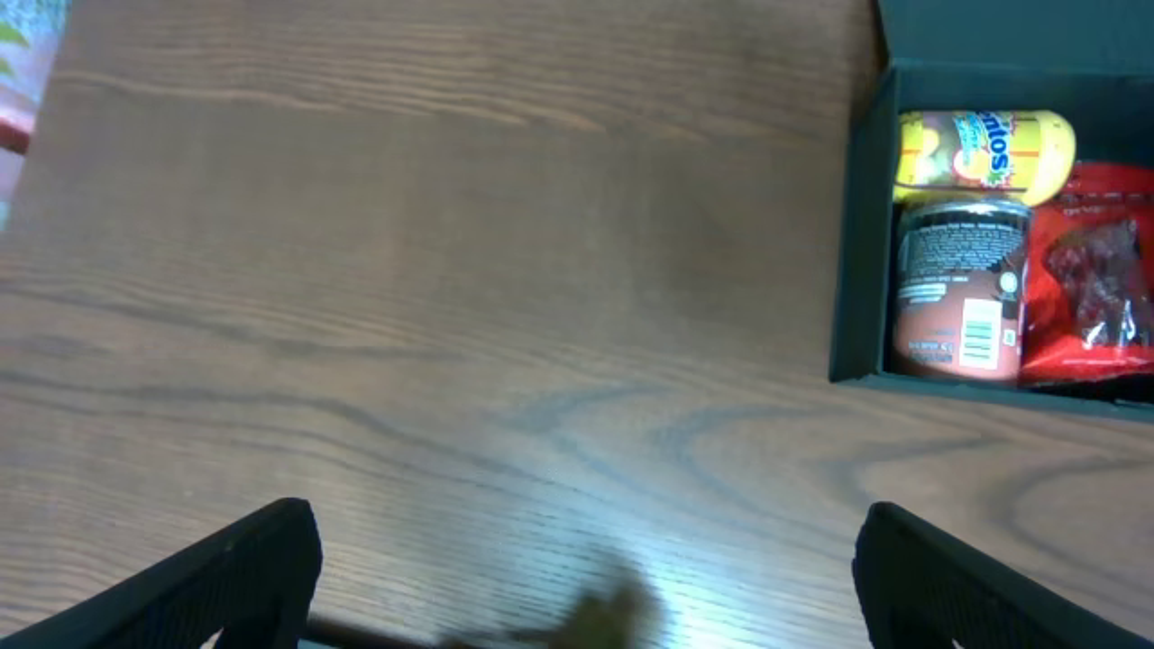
estimated width of the yellow bottle: 0.050 m
depth of the yellow bottle: 0.340 m
